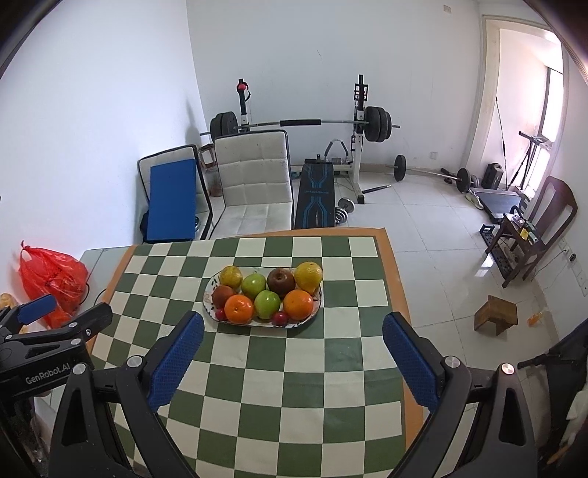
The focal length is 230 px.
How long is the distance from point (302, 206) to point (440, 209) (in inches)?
55.62

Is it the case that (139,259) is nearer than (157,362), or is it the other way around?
(157,362)

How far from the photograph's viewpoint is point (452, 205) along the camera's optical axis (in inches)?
76.40

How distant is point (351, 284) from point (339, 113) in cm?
200.6

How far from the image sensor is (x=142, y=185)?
115.9 centimetres

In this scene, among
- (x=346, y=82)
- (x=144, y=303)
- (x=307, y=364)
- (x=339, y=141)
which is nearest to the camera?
(x=307, y=364)

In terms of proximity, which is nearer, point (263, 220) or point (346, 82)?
point (263, 220)

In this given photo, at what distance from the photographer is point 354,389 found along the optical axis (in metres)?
0.376

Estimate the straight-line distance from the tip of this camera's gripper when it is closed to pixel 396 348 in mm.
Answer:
62

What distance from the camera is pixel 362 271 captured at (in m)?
0.571

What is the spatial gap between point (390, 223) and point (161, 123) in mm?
1988

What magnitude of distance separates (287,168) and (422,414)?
3.871ft

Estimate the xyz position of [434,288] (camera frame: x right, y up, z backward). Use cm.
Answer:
(97.7, -27.0, -132.1)

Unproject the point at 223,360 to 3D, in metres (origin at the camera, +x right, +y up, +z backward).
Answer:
(-0.149, -0.241, -0.434)

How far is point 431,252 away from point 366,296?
136.9 cm

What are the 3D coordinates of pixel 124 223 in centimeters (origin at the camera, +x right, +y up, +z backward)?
(-94.7, 14.5, -101.3)

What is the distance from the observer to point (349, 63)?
1511 mm

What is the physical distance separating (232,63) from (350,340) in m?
2.311

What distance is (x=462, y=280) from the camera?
1.331 metres

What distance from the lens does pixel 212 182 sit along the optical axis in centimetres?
217.3

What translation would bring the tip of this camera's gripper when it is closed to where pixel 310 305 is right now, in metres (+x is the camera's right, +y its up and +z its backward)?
(0.036, -0.079, -0.333)

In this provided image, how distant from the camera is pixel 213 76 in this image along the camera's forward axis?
1.612 metres

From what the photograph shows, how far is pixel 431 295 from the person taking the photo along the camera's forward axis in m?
1.294

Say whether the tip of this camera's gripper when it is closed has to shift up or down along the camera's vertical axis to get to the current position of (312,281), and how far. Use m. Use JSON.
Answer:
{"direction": "down", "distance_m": 0.033}

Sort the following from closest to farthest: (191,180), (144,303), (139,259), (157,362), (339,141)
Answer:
1. (157,362)
2. (144,303)
3. (139,259)
4. (191,180)
5. (339,141)

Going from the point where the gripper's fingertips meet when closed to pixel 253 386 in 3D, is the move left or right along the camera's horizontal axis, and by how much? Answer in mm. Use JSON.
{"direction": "left", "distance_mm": 81}

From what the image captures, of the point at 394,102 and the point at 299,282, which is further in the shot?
the point at 394,102
